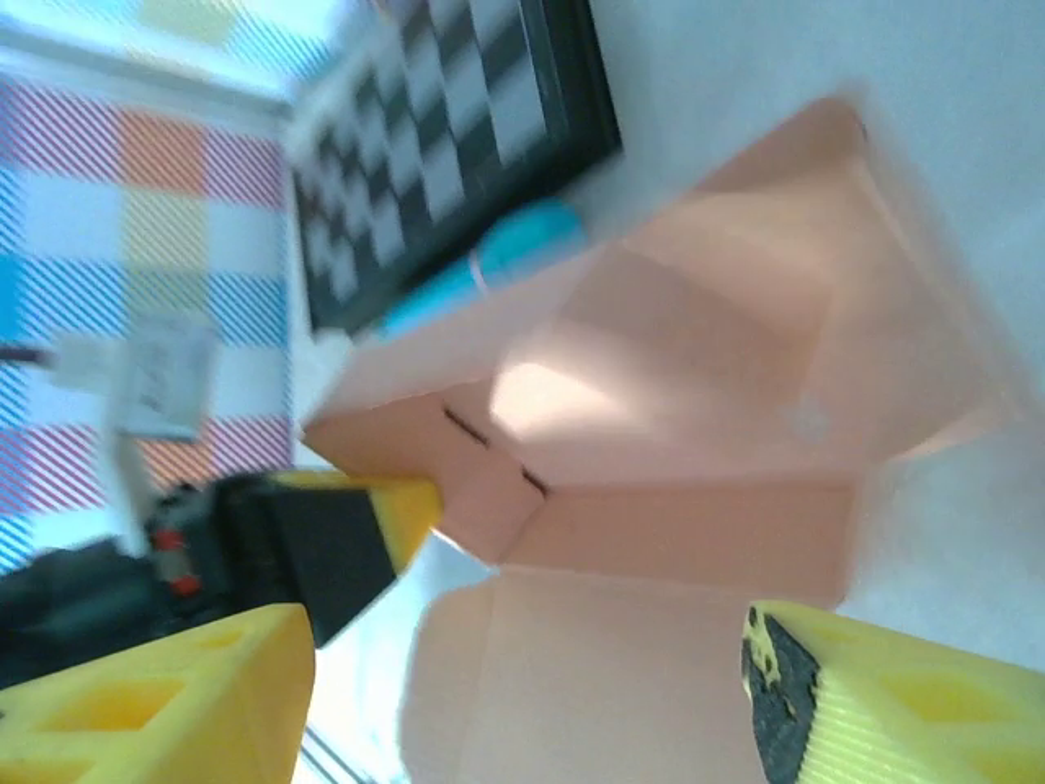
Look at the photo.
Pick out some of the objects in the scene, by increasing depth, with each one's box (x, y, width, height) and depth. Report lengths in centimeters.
- blue cylindrical object: [376, 201, 210, 137], 36.0 cm
- black white chessboard: [294, 0, 289, 332], 40.8 cm
- colorful checkered cloth: [0, 80, 291, 493], 69.3 cm

